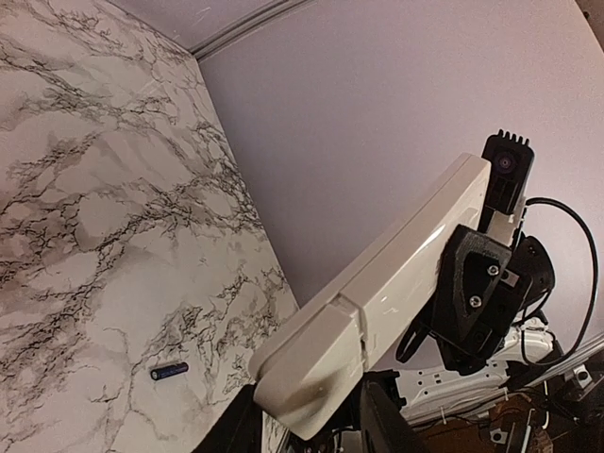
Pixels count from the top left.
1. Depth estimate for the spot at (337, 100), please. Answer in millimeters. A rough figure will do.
617 mm
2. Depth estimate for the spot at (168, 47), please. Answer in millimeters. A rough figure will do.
502 mm
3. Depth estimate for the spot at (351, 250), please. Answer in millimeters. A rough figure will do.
649 mm
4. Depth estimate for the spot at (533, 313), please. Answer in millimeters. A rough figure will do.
386 mm
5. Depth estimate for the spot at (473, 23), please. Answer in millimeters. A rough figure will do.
533 mm
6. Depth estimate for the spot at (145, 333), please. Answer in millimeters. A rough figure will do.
253 mm
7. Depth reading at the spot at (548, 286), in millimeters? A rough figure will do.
223 mm
